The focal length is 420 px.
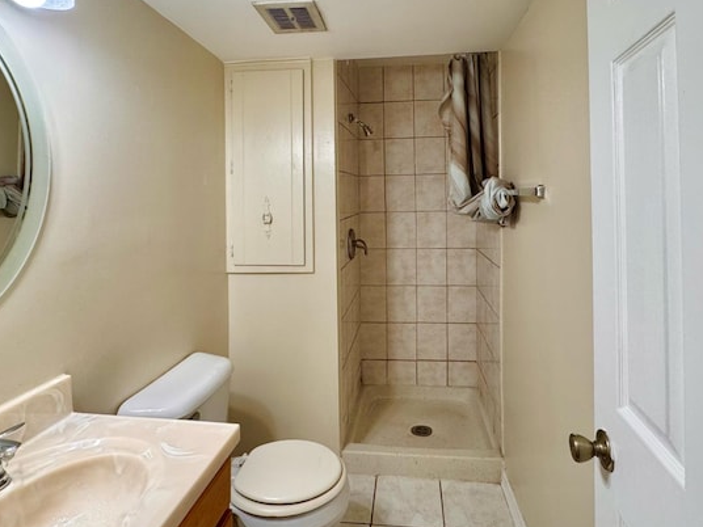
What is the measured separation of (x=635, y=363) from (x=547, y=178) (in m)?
0.86

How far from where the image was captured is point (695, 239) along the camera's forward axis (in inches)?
16.9

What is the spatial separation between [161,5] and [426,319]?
7.38 ft

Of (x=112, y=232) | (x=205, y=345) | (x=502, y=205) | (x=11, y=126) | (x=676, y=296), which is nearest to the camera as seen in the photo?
(x=676, y=296)

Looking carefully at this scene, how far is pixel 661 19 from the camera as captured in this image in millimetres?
498

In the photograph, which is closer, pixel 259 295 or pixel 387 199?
pixel 259 295

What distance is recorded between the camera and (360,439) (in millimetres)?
2324

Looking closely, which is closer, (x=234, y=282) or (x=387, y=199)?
(x=234, y=282)

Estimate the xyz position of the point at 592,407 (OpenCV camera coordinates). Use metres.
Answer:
(0.61, 0.36, 1.02)

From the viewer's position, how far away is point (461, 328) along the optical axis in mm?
2861

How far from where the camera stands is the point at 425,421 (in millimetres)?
2556

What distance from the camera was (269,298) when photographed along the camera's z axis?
2077 mm

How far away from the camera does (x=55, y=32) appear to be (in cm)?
109

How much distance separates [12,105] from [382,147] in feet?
7.08

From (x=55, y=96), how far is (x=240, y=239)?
3.35ft

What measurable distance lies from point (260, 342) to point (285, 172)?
844 mm

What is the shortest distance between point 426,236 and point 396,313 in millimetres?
583

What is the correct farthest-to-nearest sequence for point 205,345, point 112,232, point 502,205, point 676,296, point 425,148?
point 425,148, point 205,345, point 502,205, point 112,232, point 676,296

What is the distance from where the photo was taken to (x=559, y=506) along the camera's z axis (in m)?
1.25

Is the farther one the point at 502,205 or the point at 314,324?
the point at 314,324

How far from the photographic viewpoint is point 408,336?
9.61ft

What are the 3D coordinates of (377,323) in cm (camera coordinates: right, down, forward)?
(19, 43, 296)

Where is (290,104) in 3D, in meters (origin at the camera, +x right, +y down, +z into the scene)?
(-0.28, -0.74, 1.98)
